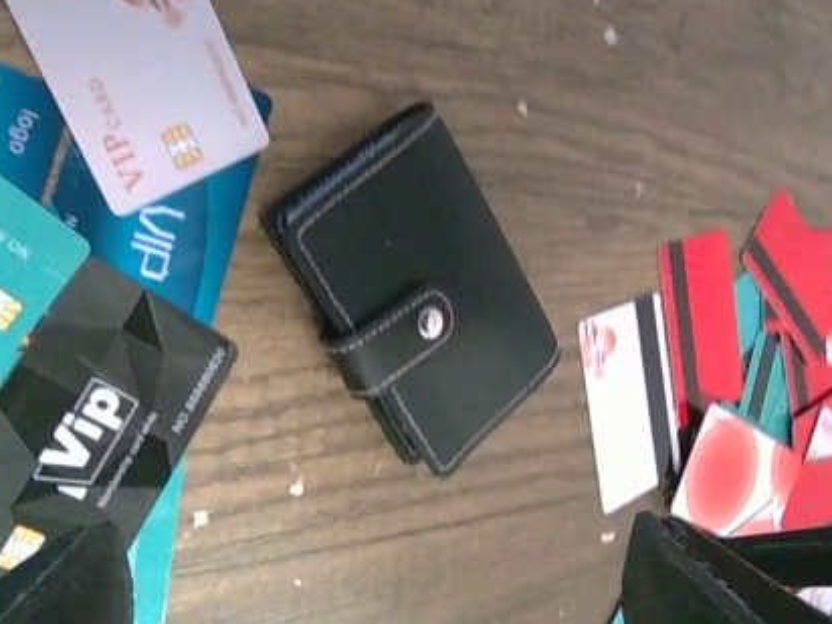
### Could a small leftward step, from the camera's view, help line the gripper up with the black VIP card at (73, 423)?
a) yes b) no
a) yes

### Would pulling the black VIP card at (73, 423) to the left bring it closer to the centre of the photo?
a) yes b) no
b) no

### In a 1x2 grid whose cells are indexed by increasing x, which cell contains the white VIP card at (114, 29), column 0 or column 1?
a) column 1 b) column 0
b) column 0

